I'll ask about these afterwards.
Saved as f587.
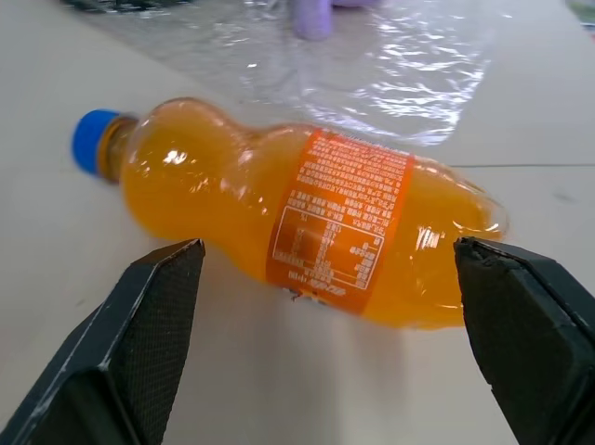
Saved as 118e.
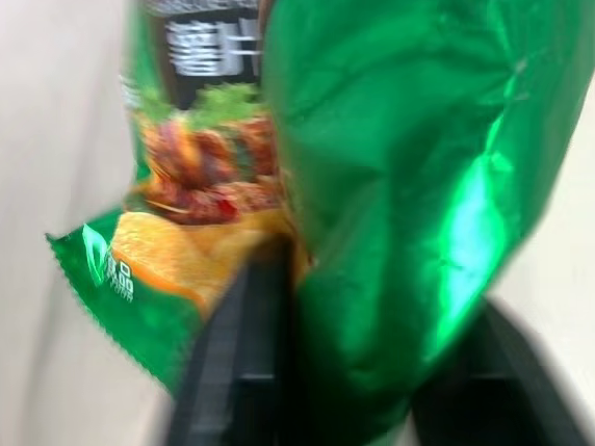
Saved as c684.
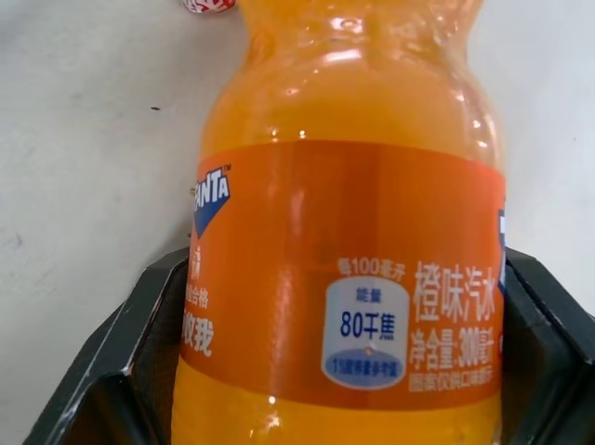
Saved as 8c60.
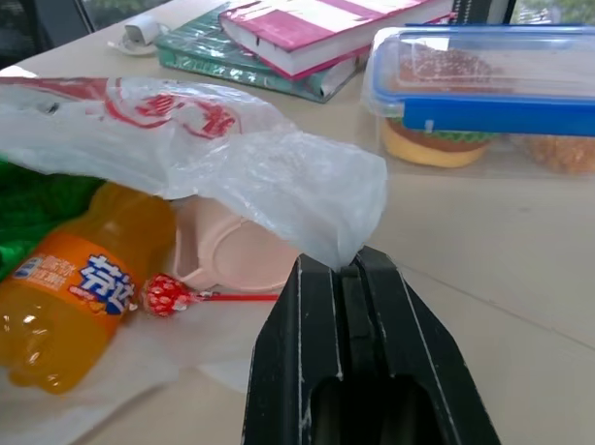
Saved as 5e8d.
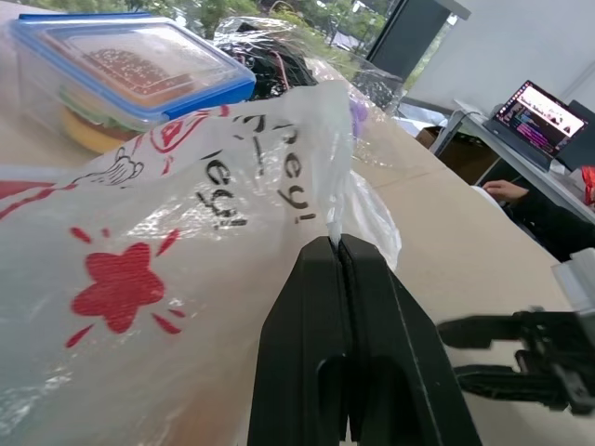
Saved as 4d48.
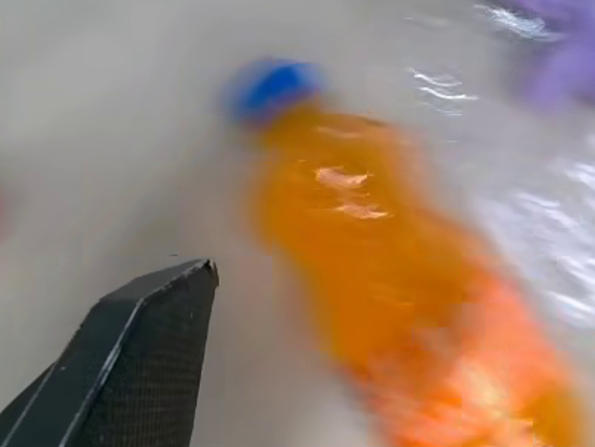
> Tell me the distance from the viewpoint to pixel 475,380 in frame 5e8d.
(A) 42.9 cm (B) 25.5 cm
B
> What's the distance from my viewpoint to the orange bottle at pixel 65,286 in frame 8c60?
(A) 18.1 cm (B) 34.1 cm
A
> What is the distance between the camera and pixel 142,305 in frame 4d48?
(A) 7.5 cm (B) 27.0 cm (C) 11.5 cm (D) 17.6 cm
A
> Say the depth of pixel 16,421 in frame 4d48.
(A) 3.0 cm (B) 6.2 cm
B
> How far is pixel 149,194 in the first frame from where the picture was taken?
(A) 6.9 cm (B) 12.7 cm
B
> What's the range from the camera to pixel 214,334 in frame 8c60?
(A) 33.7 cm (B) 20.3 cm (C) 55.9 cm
B
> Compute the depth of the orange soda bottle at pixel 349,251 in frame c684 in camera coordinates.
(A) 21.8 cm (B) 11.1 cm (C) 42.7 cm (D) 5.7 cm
D
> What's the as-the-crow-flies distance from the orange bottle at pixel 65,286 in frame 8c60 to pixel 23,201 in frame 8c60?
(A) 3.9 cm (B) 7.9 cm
B
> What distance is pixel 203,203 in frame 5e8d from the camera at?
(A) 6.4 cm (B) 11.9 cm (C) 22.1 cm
B
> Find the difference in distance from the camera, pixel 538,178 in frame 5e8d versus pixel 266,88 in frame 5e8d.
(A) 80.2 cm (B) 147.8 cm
A
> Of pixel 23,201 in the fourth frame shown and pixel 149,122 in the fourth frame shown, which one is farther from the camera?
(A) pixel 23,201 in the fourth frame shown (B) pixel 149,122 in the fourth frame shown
A
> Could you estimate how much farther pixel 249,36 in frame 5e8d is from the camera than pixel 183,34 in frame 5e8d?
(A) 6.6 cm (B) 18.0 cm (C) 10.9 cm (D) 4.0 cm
C
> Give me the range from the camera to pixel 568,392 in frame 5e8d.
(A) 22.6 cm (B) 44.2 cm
A
